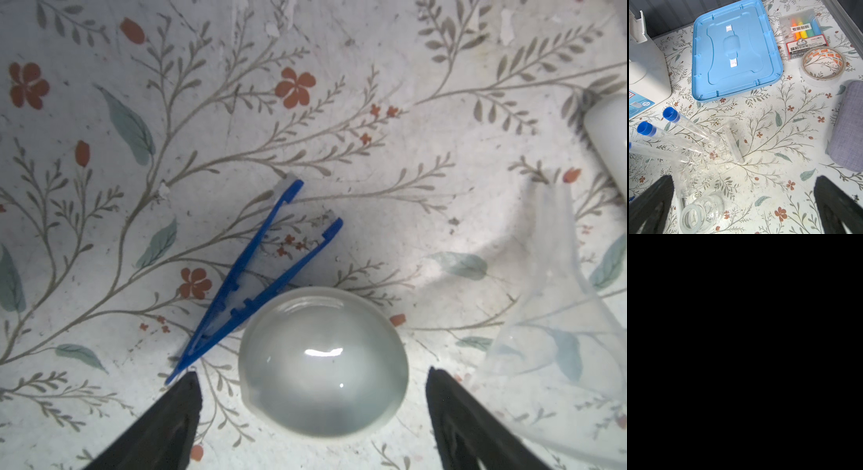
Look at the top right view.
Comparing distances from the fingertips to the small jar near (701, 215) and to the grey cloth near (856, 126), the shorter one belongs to the small jar.
